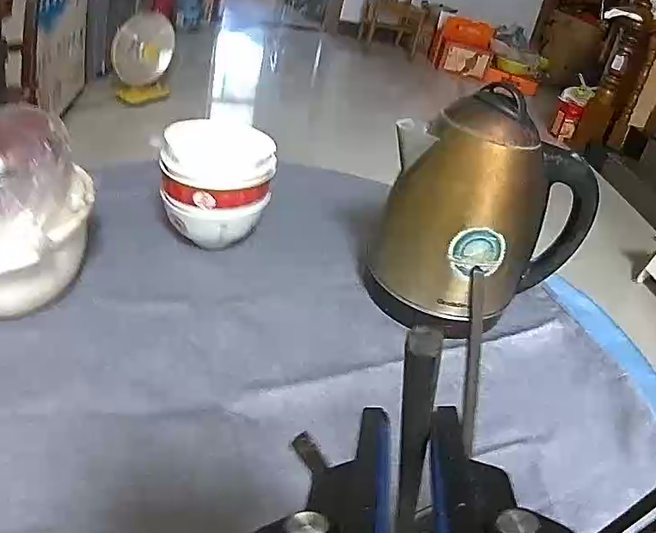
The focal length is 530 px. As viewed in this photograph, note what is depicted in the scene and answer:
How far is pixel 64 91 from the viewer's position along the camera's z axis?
2.093 metres

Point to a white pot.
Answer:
(3, 248)

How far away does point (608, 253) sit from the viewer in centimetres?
201.1

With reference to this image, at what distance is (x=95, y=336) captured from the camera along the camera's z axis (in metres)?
0.432

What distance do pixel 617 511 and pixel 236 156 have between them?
47.7 cm

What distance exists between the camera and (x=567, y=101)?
3.044 m

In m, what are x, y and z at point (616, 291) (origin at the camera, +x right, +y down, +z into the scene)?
(1.079, 0.086, 1.773)

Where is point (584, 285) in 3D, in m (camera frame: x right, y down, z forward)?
(0.924, 0.066, 1.756)

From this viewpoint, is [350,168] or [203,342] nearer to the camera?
[203,342]

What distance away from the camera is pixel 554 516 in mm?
350

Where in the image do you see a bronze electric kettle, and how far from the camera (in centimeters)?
(474, 212), 44.3 centimeters

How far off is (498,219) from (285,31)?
4.217 m

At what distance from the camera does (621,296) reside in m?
1.753

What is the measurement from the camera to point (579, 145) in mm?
3034

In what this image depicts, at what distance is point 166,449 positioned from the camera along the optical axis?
0.359 meters

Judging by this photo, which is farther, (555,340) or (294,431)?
(555,340)

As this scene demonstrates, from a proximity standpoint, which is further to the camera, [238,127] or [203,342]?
[238,127]

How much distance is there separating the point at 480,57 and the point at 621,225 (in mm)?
2235

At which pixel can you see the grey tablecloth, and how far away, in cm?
(59, 429), 35.1 cm

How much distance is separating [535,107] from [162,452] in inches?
154.70
